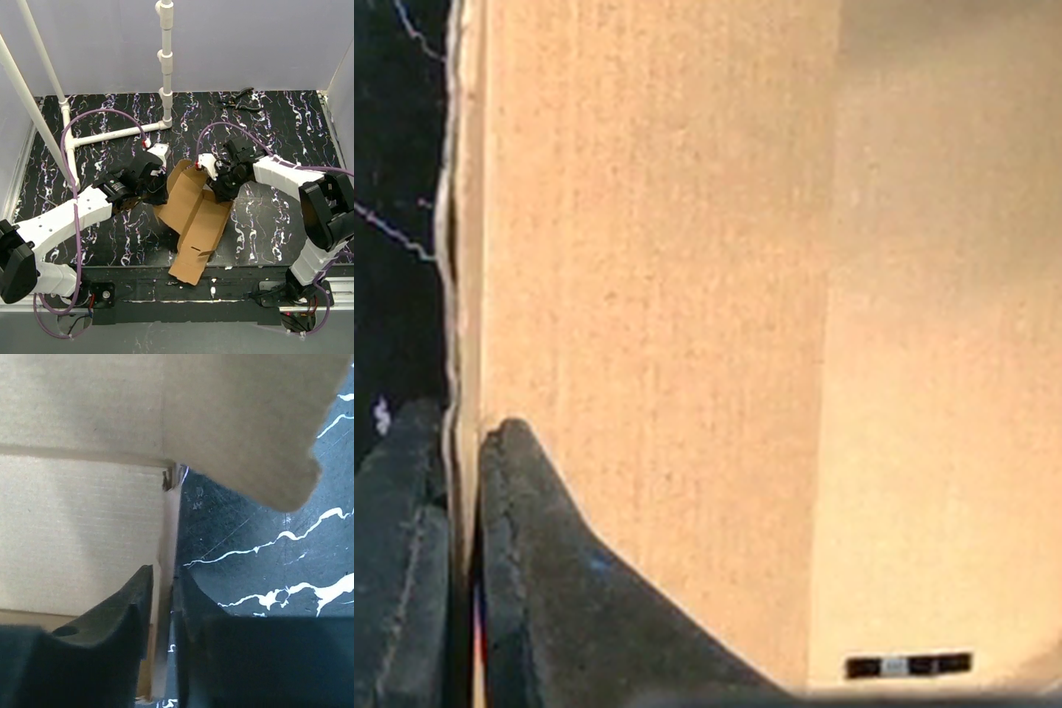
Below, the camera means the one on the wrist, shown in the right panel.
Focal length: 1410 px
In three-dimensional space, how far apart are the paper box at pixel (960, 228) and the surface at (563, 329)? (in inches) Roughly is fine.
6 in.
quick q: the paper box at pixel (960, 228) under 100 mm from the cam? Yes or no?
No.
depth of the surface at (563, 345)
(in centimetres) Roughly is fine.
16 cm.
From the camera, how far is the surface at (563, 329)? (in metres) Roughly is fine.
0.16 m.
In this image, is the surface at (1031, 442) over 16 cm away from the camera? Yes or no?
Yes.
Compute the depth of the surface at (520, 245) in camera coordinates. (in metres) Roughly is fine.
0.15 m.
